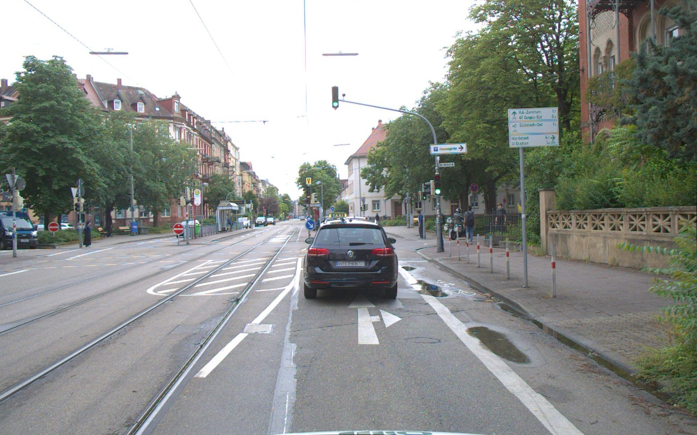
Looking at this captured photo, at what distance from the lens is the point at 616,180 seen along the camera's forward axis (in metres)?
15.4

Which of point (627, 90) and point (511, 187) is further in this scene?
point (511, 187)

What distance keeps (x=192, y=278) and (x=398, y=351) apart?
968cm

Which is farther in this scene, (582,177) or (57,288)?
(582,177)

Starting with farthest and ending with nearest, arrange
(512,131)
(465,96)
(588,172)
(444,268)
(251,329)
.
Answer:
1. (465,96)
2. (444,268)
3. (588,172)
4. (512,131)
5. (251,329)

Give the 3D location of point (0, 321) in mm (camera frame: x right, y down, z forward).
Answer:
(-5665, 1639, 9376)

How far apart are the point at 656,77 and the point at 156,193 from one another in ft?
188

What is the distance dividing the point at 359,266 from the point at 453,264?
28.1 feet

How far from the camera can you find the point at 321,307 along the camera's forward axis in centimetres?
1018

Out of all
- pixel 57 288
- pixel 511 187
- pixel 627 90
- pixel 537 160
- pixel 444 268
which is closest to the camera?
pixel 627 90

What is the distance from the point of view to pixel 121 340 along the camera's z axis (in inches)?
297

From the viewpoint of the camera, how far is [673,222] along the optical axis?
12.3m

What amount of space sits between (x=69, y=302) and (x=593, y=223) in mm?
12858

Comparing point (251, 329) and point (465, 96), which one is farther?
point (465, 96)

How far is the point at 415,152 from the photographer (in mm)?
44333

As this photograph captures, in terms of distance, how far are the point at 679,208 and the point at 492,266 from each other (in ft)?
17.5

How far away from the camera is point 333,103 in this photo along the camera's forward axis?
23.5 meters

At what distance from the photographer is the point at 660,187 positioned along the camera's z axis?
43.1ft

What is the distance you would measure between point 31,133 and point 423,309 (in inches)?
1580

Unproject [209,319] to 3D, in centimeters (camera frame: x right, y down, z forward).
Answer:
(-220, 153, 888)

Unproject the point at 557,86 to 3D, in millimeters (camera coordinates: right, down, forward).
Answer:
(10804, -6481, 31153)

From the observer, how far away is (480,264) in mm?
16521

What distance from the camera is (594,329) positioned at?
8.09 m
